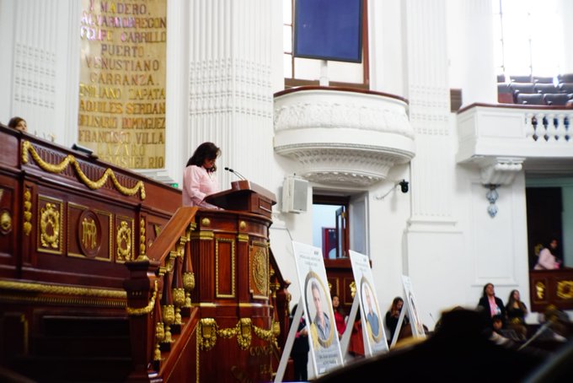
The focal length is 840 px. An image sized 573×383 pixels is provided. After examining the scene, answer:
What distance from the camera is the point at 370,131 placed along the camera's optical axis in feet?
43.7

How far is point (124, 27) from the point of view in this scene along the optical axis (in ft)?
42.1

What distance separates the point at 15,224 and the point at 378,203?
8535mm

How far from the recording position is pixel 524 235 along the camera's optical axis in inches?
571

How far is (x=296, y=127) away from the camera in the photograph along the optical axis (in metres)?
13.1

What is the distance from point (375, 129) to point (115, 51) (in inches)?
167

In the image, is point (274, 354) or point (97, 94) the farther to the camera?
point (97, 94)

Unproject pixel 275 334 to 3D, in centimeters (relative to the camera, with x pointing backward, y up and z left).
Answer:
(-790, -135, 11)

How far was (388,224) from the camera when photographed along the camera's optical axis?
13.9m

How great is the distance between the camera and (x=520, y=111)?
1420cm

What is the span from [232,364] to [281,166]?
7.13 metres

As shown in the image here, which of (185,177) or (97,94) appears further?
(97,94)

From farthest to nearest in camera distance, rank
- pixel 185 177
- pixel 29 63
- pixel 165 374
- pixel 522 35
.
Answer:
pixel 522 35
pixel 29 63
pixel 185 177
pixel 165 374

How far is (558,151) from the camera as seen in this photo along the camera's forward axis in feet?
46.5

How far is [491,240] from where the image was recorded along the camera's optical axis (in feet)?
47.2

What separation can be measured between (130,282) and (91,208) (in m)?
2.18

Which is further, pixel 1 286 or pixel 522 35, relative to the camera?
pixel 522 35

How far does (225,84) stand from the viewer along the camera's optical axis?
12828 mm

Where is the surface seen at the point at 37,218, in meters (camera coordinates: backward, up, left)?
(-6.45, -0.21, 1.92)

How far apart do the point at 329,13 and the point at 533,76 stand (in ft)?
17.1

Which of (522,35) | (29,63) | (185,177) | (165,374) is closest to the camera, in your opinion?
(165,374)

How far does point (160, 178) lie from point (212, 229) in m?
6.02

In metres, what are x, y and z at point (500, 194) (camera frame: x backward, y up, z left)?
(-14.52, -0.05, -3.71)
